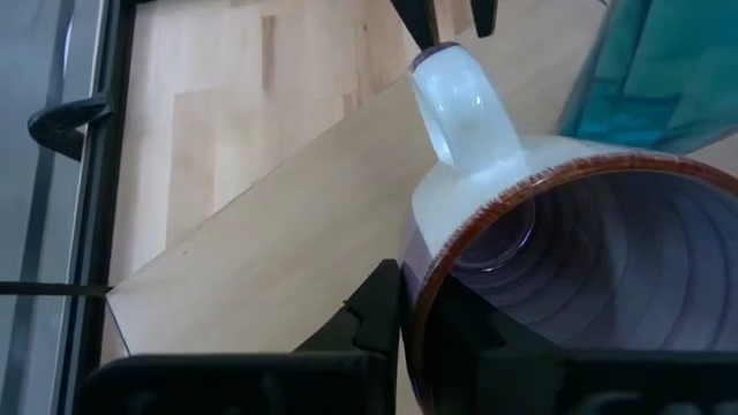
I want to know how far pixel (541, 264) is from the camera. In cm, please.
14.1cm or so.
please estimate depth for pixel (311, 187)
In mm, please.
266mm from the camera.
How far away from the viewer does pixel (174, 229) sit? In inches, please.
Approximately 12.5in.
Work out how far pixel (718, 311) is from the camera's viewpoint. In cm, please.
Close to 10.0cm.
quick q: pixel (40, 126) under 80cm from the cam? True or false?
True
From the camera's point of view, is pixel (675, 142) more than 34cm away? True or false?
False
